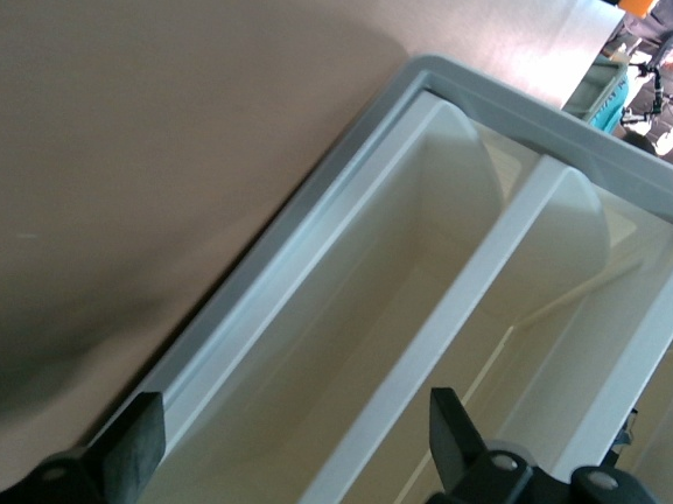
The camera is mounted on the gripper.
fingertip-to-bolt @ (600, 480) distance	9.7 centimeters
